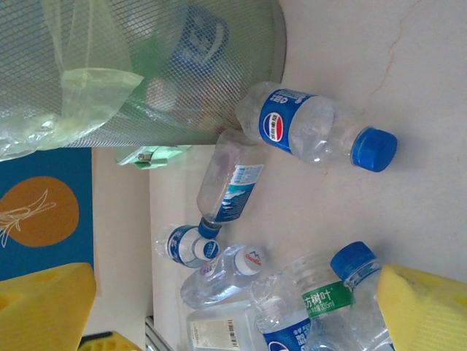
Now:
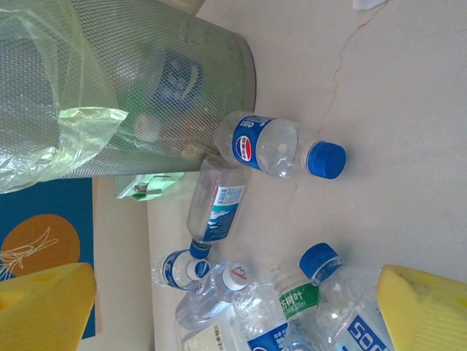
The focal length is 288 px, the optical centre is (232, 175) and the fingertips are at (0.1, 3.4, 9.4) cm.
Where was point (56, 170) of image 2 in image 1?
[58, 139]
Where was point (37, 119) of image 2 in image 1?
[36, 80]
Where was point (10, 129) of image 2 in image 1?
[3, 90]
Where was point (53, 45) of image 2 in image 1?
out of view
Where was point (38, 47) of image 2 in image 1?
out of view
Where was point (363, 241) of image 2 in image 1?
[407, 245]
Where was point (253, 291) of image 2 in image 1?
[272, 282]
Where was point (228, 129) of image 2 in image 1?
[254, 102]
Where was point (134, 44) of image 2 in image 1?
out of view
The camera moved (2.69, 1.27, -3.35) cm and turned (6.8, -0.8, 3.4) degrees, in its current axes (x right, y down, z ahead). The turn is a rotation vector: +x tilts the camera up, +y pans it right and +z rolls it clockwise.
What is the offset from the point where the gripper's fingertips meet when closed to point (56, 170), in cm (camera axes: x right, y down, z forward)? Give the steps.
In image 1: (58, 139)
Lens distortion: small
Without the rotation = (58, 139) rotated by (-6.8, 0.8, -3.4) degrees = (64, 184)
Shift in y = 184 - 170 = 14 px
Pixels from centre = 184 - 175 = 9 px
Depth = (focal length * move down - pixels from centre * move ahead) / shift = (288 * 1.27 - 9 * (-3.35)) / 14 = (365.76 - (-30.15)) / 14 = 395.91 / 14 = 28.3 cm
Right of the camera ~ -17.5 cm
Down from the camera ~ -0.5 cm
Offset = (right, down, depth) - fingertips = (-17.5, -0.5, 28.3) - (0.1, 3.4, 9.4) = (-17.6, -3.9, 18.9) cm
Would the fingertips close on that exact spot? no
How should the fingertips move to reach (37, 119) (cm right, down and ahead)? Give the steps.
In image 1: (36, 80)
Lens distortion: small
Without the rotation = (36, 80) rotated by (-6.8, 0.8, -3.4) degrees = (43, 128)
Shift in y = 128 - 119 = 9 px, too small to triangulate
Depth ~ 24.4 cm
Right of the camera ~ -16.7 cm
Down from the camera ~ -4.8 cm
Offset = (right, down, depth) - fingertips = (-16.7, -4.8, 24.4) - (0.1, 3.4, 9.4) = (-16.8, -8.2, 15.0) cm
Would the fingertips close on that exact spot? no
